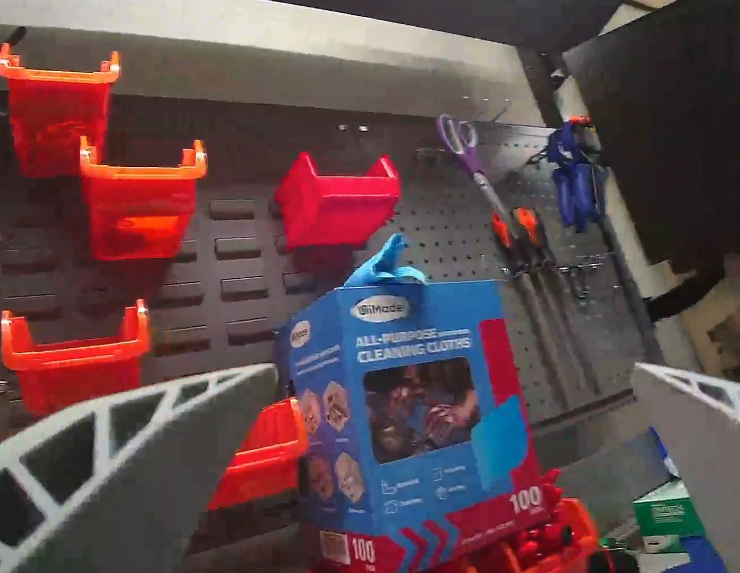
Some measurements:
Looking at the spot at (180,31) and the spot at (513,499), the camera sits closer to the spot at (513,499).
The photo places the spot at (544,230) at a depth of 85.3 cm.
The spot at (614,567) lies at roughly 61.1 cm from the camera.
Comparing the spot at (710,69) with the spot at (611,406), the nearer to the camera is the spot at (710,69).
From where the picture was taken, the spot at (397,39) is about 105.9 cm away.
As the crow flies, the spot at (614,567) to the spot at (513,499) is 23.7 cm.
Measured in 3D, the distance from the spot at (397,39) to the spot at (180,31) is 42.4 cm.
The estimated distance from the spot at (544,230) to the spot at (710,69) is 34.4 cm.
